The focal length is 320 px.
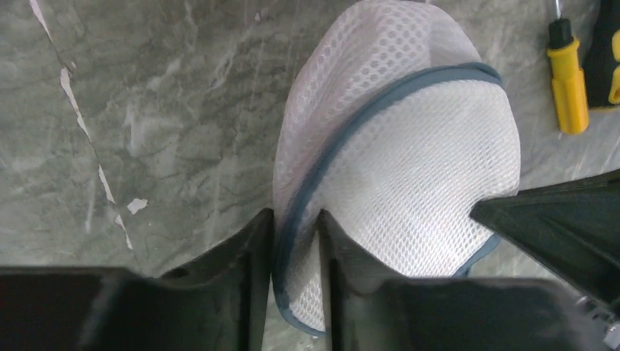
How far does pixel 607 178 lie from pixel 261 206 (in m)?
0.19

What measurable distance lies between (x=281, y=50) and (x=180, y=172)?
0.255ft

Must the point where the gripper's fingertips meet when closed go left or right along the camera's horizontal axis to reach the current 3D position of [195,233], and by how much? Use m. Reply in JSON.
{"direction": "left", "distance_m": 0.052}

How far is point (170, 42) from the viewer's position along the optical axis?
0.449 ft

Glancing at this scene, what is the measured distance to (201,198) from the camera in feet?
0.52

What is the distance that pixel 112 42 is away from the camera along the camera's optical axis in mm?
128

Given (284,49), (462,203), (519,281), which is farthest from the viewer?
(462,203)

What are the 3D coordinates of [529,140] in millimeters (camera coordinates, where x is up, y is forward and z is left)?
(31, 260, -183)

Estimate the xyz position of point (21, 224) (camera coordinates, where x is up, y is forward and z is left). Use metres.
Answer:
(-0.019, 0.130, 0.119)

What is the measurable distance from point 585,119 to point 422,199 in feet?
0.65

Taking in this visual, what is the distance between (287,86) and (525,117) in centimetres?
20.4

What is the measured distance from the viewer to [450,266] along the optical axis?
0.653 ft

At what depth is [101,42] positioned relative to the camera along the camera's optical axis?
12.7cm

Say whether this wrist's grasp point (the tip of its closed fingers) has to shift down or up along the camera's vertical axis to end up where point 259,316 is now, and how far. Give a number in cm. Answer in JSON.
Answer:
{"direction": "down", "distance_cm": 2.9}

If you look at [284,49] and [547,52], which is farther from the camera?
[547,52]

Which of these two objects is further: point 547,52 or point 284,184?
point 547,52

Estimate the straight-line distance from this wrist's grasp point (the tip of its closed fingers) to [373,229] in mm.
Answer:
39

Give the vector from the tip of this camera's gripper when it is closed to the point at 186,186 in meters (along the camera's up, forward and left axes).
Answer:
(0.013, 0.005, 0.054)

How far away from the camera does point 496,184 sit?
0.19 meters

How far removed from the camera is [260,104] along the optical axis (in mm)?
160

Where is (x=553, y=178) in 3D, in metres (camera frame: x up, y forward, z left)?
(-0.001, 0.289, -0.226)

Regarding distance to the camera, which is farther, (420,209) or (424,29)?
(420,209)

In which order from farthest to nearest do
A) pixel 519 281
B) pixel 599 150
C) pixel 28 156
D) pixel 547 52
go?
pixel 599 150
pixel 547 52
pixel 28 156
pixel 519 281

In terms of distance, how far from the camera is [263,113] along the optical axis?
0.530ft

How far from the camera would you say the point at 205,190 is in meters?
0.16

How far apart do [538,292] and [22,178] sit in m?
0.17
